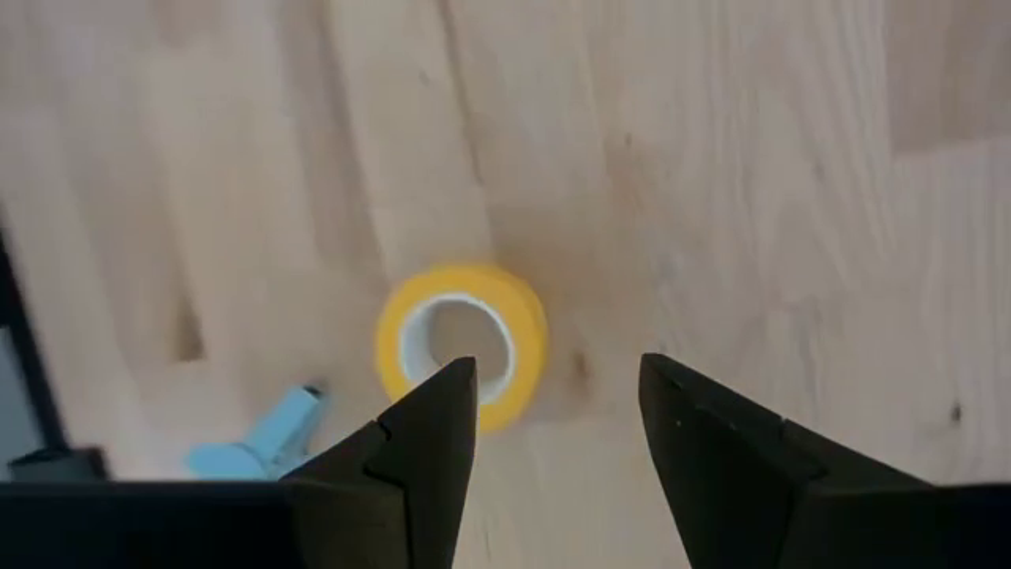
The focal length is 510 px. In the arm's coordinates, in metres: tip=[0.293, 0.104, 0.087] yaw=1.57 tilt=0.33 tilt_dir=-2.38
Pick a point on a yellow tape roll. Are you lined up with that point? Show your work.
Yellow tape roll: pixel (479, 285)
Spot straight below the gripper: (588, 307)
Error right in the image ≈ -0.036 m
Error up in the image ≈ 0.011 m
Image right, in the arm's axes = (cos(yaw), sin(yaw)) = (cos(1.57), sin(1.57)) = (0.001, 1.000)
Image up, in the arm's axes = (-sin(yaw), cos(yaw)) = (-1.000, 0.001)
Move = error right * image right + error up * image up = -0.036 * (0.001, 1.000) + 0.011 * (-1.000, 0.001) = (-0.011, -0.036) m
New position = tip + move = (0.293, 0.104) + (-0.011, -0.036) = (0.282, 0.068) m
Length of the move = sqrt((-0.011)^2 + (-0.036)^2) = 0.038 m
Lined up (within 0.02 m)? 0.038 >= 0.02, so no
